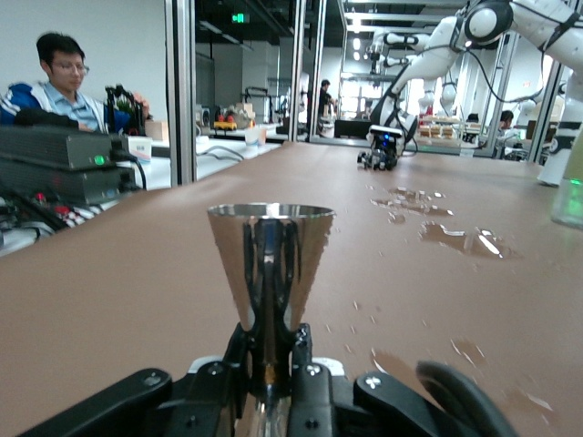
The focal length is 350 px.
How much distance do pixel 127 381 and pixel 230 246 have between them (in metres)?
0.053

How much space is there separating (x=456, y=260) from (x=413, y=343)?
0.217 m

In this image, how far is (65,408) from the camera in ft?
0.695

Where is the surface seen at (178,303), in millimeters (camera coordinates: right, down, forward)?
(-108, 76, 329)

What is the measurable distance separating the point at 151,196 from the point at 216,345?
46.1cm

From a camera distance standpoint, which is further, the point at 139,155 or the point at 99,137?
the point at 139,155

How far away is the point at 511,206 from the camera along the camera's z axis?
2.580 feet

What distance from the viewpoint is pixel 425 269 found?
43.4 centimetres

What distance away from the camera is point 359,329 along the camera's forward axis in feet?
1.009

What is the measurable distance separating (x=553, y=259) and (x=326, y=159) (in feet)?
3.037

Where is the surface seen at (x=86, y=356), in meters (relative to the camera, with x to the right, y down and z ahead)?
(-0.151, 0.098, 0.255)

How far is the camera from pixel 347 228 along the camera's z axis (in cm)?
56.4

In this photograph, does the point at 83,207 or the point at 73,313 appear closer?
the point at 73,313

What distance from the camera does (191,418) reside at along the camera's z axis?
0.287 ft

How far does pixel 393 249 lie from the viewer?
0.492 m

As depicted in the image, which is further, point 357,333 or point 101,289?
point 101,289

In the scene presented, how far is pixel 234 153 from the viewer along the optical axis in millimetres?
1324

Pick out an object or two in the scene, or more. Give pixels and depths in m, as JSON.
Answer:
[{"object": "shiny cone-shaped metal cup", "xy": [271, 255], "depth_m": 0.108}]
